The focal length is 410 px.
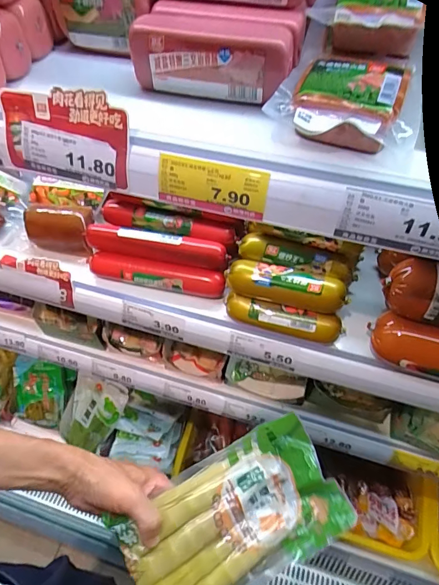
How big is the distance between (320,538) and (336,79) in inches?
16.64

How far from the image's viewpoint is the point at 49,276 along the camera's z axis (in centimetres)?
55.2

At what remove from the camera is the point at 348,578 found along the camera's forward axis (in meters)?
0.87

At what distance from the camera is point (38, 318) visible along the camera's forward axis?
29.03 inches

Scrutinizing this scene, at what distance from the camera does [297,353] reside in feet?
1.65

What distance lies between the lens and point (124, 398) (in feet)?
2.92

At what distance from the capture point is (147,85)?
368mm

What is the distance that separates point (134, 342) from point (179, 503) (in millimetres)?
340

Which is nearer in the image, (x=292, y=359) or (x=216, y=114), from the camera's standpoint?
(x=216, y=114)

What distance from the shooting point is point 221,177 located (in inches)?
12.52

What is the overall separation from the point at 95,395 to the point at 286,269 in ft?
2.14

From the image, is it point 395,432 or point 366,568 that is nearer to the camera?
point 395,432

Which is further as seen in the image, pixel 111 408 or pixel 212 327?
pixel 111 408

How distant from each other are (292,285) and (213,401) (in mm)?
343

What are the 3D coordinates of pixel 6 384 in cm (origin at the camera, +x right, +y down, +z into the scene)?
(-51.7, 22.4, 98.8)

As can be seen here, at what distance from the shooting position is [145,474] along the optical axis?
0.45 m

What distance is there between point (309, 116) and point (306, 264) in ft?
0.67

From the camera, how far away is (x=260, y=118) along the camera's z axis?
0.34 m

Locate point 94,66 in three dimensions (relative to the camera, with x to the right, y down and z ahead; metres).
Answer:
(-0.128, -0.230, 0.413)

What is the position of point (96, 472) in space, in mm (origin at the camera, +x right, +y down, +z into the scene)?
(-129, 189, 426)

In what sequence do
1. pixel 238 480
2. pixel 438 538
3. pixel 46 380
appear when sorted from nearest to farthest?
pixel 238 480 → pixel 438 538 → pixel 46 380

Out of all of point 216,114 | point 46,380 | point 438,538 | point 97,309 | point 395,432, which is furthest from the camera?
point 46,380

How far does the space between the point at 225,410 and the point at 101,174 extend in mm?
496
